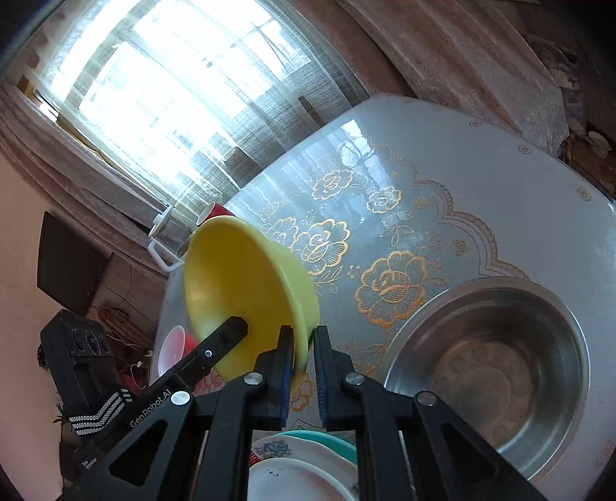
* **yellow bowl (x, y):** (239, 285)
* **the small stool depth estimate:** not found
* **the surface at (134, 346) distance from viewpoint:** 1626 mm
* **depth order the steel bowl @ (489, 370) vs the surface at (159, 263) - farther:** the surface at (159, 263)
